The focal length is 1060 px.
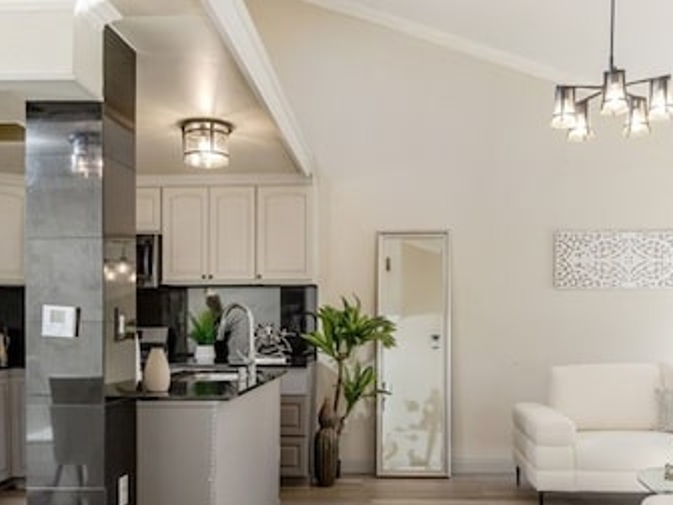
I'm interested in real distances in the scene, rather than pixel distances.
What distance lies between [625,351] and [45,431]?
17.7 ft

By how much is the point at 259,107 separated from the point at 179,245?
302 cm

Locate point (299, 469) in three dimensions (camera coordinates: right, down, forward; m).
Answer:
(-0.27, 1.56, 7.67)

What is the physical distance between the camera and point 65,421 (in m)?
3.88

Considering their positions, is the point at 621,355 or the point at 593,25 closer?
the point at 593,25

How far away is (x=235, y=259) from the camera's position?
8084 millimetres

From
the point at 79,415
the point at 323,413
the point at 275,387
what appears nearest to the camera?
the point at 79,415

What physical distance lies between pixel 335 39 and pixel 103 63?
4.67m

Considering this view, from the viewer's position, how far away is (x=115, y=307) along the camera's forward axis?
4070 millimetres

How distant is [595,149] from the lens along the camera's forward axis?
8.22m

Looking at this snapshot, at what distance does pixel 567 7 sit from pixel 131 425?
4026 millimetres

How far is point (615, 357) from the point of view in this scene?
8.21m

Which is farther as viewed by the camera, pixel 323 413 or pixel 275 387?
pixel 323 413

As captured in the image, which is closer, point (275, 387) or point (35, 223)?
point (35, 223)

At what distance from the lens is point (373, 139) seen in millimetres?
8290

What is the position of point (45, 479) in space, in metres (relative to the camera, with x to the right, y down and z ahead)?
(-1.08, 0.85, 3.88)

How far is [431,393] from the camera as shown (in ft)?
26.9

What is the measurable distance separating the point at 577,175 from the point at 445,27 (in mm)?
1490

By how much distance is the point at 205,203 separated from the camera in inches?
319

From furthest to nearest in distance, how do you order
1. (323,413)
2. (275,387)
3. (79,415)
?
(323,413) > (275,387) > (79,415)

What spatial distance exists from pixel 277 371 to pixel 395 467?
5.53 ft

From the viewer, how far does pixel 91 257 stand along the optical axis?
3.88 m

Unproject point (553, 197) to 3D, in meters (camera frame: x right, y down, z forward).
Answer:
(1.62, -0.42, 8.24)
